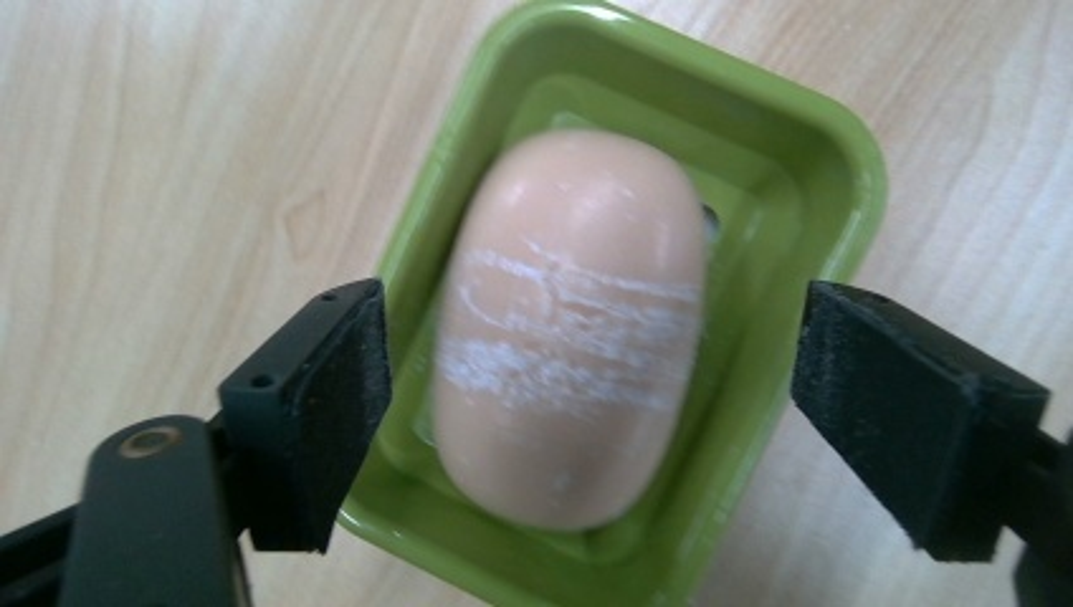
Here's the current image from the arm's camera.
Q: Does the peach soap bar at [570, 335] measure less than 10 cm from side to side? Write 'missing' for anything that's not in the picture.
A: yes
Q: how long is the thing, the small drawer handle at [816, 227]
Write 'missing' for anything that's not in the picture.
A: missing
